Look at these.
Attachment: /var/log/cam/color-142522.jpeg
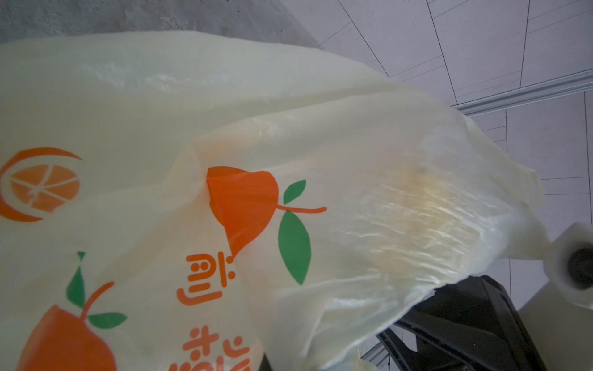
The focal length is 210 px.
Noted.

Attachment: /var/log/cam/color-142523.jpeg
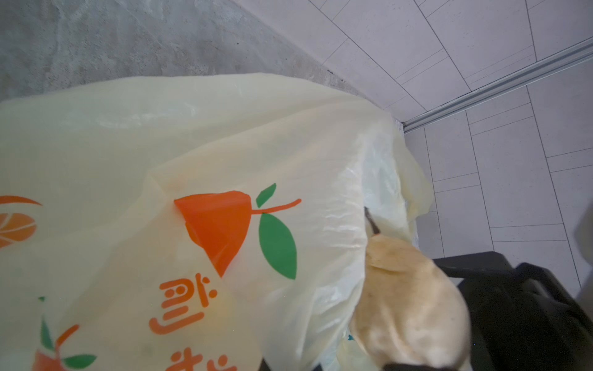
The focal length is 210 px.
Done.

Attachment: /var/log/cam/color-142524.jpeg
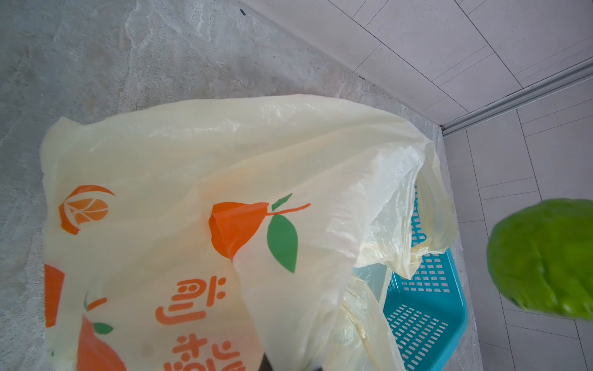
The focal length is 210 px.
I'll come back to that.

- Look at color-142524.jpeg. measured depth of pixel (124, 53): 26.2 centimeters.
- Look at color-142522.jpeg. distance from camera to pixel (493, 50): 47.9 centimeters.
